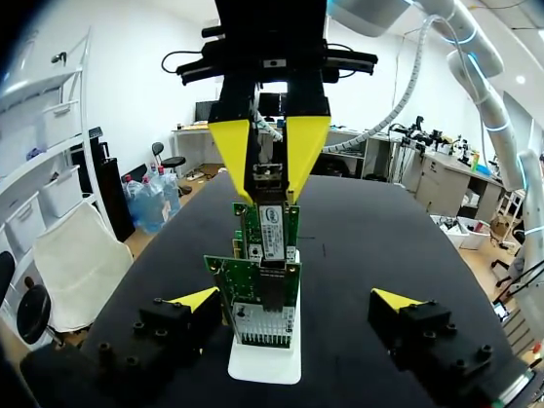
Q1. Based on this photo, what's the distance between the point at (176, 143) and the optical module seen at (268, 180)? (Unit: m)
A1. 3.018

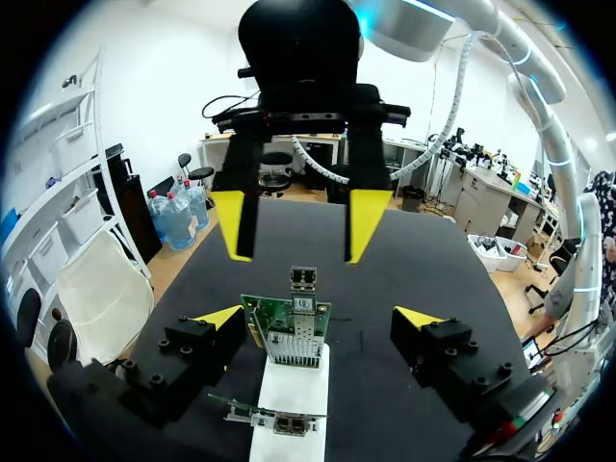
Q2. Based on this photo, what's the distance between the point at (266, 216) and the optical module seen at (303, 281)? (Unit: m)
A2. 0.419

